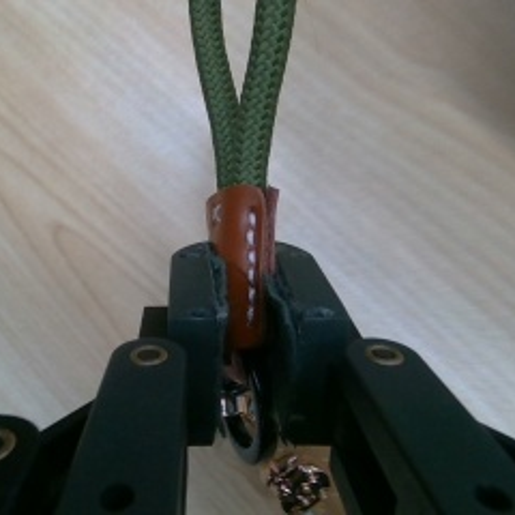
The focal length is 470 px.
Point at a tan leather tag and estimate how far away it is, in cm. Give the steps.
Location: (241, 207)
Edge pixels: (233, 351), (243, 186)
Apparent size = sqrt((243 - 233)^2 + (351 - 186)^2) = 165 px
Physical size ≈ 3.2 cm
Depth = focal length * physical size / apparent size = 470 * 3.2 / 165 = 9.1 cm
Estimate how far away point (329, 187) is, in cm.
15.2
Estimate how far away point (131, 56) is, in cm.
16.4
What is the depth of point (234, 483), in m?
0.133
